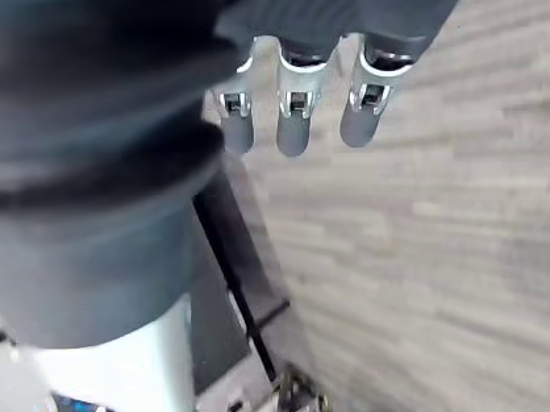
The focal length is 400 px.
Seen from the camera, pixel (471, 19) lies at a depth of 58 centimetres.
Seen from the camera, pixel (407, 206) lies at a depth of 90 centimetres.
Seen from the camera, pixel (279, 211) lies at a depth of 142 centimetres.
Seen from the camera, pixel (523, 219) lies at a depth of 70 centimetres.
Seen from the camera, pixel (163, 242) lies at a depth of 9 centimetres.
